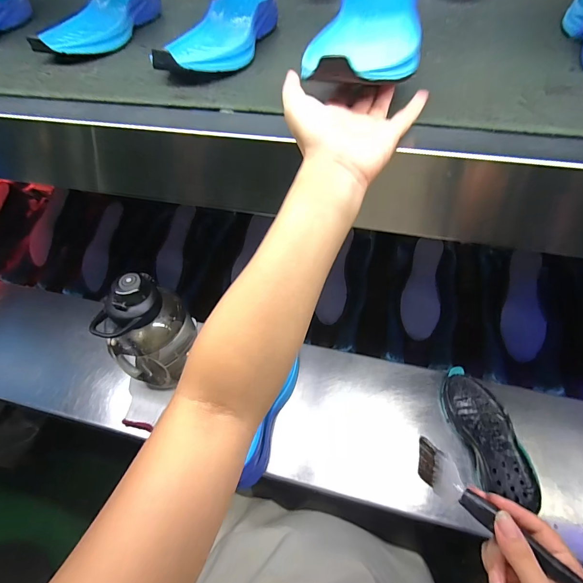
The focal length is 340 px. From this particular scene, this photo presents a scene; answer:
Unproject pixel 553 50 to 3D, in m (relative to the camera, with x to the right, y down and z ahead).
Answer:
(0.312, -0.286, 0.427)

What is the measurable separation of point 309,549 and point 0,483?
3.015 ft

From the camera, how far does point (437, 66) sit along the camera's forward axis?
41.0 cm

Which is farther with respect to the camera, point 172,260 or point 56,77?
point 172,260

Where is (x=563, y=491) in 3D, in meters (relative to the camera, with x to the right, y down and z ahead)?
(0.394, 0.293, 0.496)

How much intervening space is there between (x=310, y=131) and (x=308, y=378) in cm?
44.8

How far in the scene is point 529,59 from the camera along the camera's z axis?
0.41 meters

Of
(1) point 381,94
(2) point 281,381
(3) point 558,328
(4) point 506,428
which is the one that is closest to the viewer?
(2) point 281,381

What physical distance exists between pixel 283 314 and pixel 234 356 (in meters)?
0.05

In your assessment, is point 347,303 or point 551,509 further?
point 347,303

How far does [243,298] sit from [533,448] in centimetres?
54.2

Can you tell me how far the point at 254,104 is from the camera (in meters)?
0.38

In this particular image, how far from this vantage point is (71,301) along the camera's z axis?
74.7 cm

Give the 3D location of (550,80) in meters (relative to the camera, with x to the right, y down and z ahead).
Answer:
(0.275, -0.224, 0.381)

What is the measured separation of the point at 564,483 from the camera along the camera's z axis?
0.50m

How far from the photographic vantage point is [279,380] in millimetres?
253

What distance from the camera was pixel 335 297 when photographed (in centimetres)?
73.6

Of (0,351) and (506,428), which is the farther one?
(0,351)

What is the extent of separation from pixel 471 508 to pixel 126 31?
726 millimetres

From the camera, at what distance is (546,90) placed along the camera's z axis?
1.213 ft

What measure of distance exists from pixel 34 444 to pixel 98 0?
42.20 inches

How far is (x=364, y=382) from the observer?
59.8 cm

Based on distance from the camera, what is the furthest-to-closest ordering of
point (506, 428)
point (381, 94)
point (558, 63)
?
1. point (506, 428)
2. point (558, 63)
3. point (381, 94)
